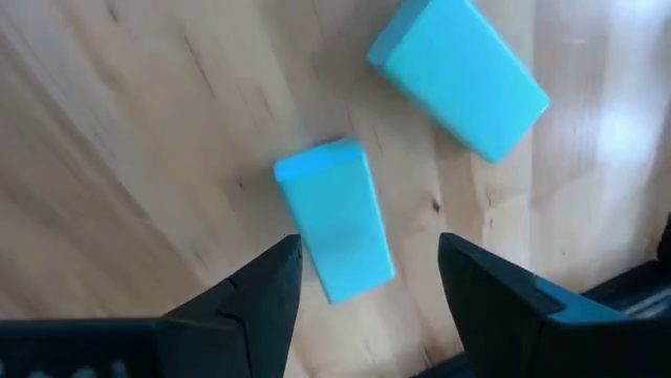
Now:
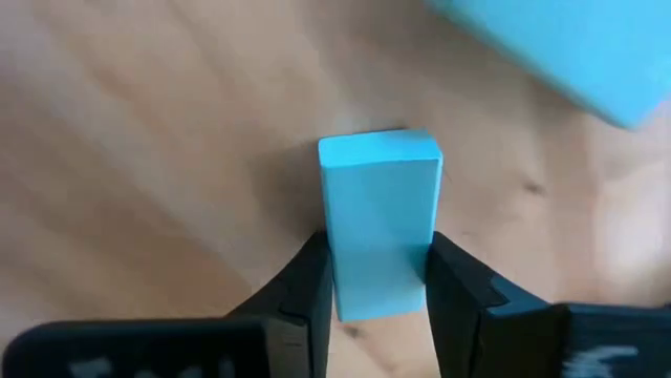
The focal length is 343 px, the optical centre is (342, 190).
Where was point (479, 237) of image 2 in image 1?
[395, 245]
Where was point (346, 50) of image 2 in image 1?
[301, 81]
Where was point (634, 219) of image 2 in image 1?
[508, 238]
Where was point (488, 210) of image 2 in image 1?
[401, 221]
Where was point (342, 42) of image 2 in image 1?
[299, 75]
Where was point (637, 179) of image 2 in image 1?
[508, 205]
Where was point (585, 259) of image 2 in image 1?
hidden
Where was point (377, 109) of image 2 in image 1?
[321, 129]
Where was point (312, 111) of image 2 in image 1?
[270, 125]
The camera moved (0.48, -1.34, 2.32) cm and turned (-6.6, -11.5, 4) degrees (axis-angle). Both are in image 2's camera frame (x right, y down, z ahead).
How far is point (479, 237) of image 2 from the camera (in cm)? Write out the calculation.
In image 1: (395, 245)
Lens distortion: small
Corrected for the turn = (395, 245) rotated by (6.6, 11.5, -4) degrees = (470, 200)
Parallax in y = 200 - 237 = -37 px
Pixels from centre = 200 - 190 = 10 px
Depth = (focal length * move down - pixels from centre * move ahead) / parallax = (343 * (-1.34) - 10 * 2.32) / (-37) = (-459.62 - 23.2) / (-37) = -482.82 / (-37) = 13.0 cm
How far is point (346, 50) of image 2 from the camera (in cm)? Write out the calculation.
In image 1: (301, 81)
Lens distortion: small
Corrected for the turn = (301, 81) rotated by (6.6, 11.5, -4) degrees = (361, 37)
Parallax in x = 361 - 346 = 15 px
Pixels from centre = 361 - 342 = 19 px
Depth = (focal length * move right - pixels from centre * move ahead) / parallax = (343 * 0.48 - 19 * 2.32) / 15 = (164.64 - 44.08) / 15 = 120.56 / 15 = 8.0 cm
